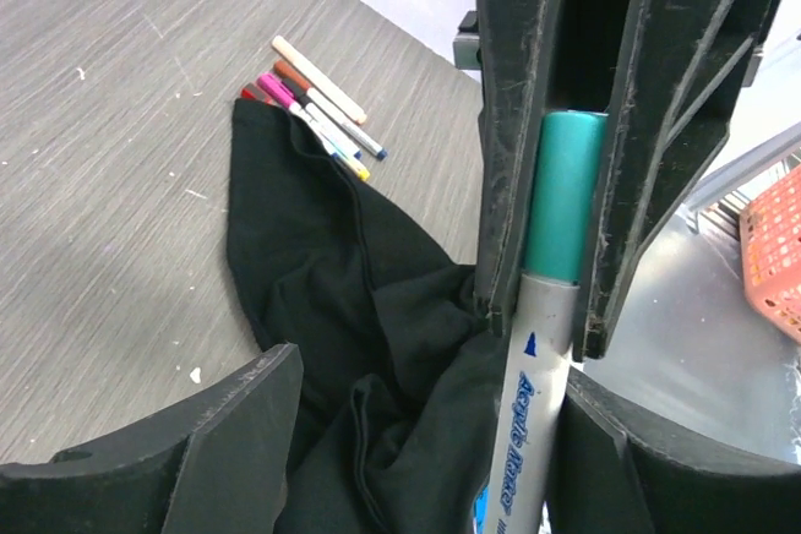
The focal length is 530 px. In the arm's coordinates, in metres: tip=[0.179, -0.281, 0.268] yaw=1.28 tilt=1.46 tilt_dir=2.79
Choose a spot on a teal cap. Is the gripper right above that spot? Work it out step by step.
Teal cap: pixel (572, 129)
Spot straight below the gripper: (409, 360)
Gap right in the picture ≈ -0.008 m (measured in the arm's xy plane; from this camera angle, the point appears right of the landing spot)
Gap up in the picture ≈ 0.007 m
Picture right, in the arm's axes = (cos(yaw), sin(yaw)) = (cos(1.28), sin(1.28)) = (0.287, 0.958)
Picture up, in the arm's axes = (-sin(yaw), cos(yaw)) = (-0.958, 0.287)
Move = gap right × picture right + gap up × picture up = -0.008 × (0.287, 0.958) + 0.007 × (-0.958, 0.287) = (-0.009, -0.006) m
Goal = tip + move = (0.179, -0.281) + (-0.009, -0.006) = (0.170, -0.287) m
Length of the move = √((-0.009)² + (-0.006)²) = 0.011 m
Lined up (within 0.02 m)? 0.011 < 0.02, so yes
